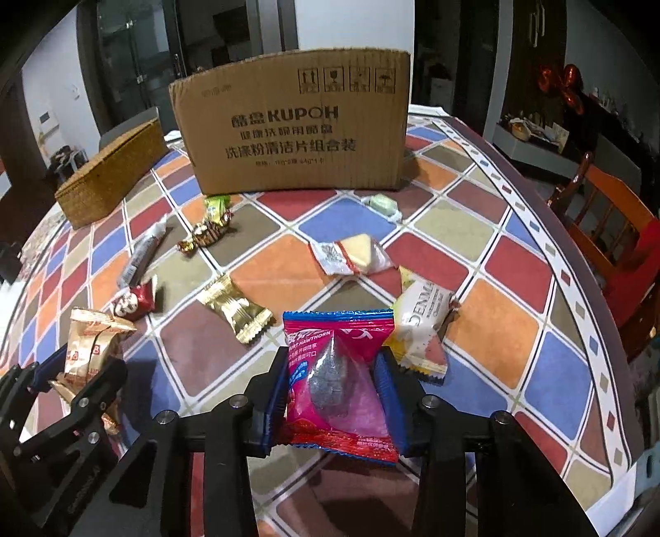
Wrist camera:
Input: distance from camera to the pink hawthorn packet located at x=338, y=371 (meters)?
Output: 0.092m.
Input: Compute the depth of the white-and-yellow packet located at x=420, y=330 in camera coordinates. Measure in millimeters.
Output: 129mm.
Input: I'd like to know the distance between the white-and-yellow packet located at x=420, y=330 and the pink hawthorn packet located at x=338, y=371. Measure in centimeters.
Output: 5.8cm.
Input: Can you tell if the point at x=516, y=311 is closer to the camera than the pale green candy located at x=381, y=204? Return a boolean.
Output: True
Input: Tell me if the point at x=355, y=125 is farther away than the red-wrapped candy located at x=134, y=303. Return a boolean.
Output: True
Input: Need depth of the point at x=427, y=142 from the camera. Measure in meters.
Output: 0.348m.
